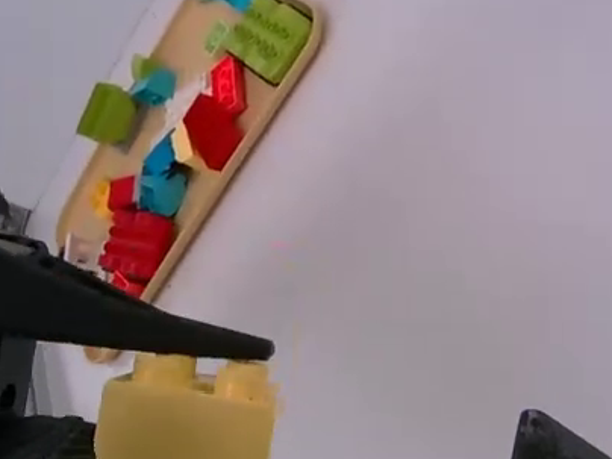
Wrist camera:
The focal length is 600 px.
If you measured straight from the yellow block near (182, 441) to the spot at (502, 234) with a ruler, what would you get (cm)? A rough figure will do. -> 23 cm
If you measured straight from the spot at (226, 370) to the spot at (259, 81) with a ruler, what would you get (cm)? A rough figure will do. -> 42 cm
Which one is deeper in the image, the spot at (226, 370) or the spot at (40, 143)? -> the spot at (40, 143)
